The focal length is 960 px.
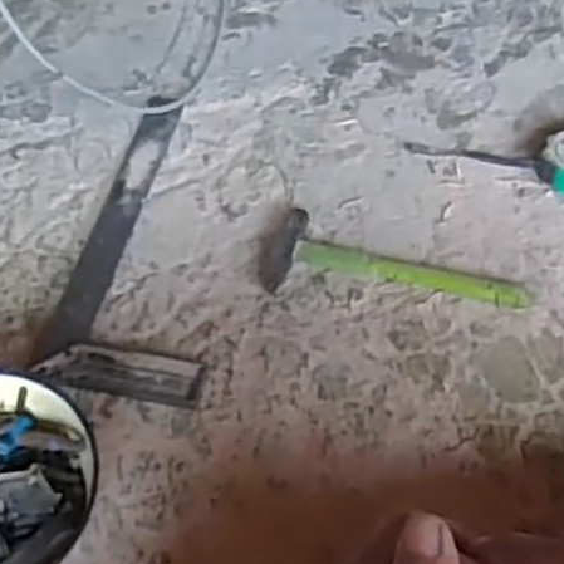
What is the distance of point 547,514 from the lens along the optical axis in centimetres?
77.1

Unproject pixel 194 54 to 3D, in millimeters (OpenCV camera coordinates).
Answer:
(-101, -261, 1085)

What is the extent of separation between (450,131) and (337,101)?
127 mm

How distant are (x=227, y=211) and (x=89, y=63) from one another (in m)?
0.290

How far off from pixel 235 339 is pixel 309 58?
0.367 metres

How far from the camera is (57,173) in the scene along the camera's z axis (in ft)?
3.294

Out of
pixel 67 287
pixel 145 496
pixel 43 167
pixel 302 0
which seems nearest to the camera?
pixel 145 496

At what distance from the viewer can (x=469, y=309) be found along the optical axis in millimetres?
859

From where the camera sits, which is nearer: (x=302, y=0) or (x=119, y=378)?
(x=119, y=378)

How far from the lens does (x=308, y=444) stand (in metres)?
0.808

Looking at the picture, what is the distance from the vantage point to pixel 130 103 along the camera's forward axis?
1046 mm

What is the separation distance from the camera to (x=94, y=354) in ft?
2.815

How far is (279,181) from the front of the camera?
38.16 inches

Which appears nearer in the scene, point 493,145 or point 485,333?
point 485,333

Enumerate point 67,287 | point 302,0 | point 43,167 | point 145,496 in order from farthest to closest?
point 302,0
point 43,167
point 67,287
point 145,496

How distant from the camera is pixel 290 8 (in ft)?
3.675

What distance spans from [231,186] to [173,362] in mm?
210

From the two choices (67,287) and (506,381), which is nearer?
(506,381)

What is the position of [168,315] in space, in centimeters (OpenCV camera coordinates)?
(-10.5, 3.1, 89.0)

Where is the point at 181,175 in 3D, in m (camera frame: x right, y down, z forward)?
(-0.104, -0.111, 0.985)

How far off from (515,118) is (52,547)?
2.002 ft

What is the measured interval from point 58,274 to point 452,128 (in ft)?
1.395

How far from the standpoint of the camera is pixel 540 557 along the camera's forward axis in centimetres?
37.8
